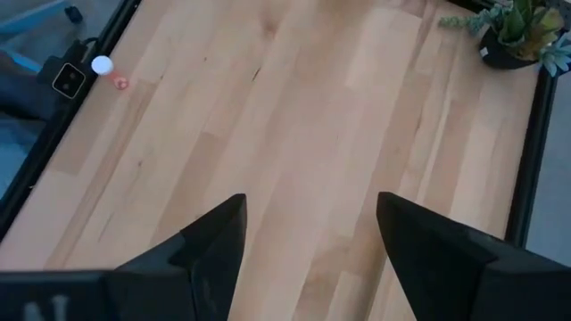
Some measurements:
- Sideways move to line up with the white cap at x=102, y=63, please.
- 0.267 m left
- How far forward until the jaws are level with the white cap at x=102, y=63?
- 0.328 m
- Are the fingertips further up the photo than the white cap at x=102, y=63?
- no
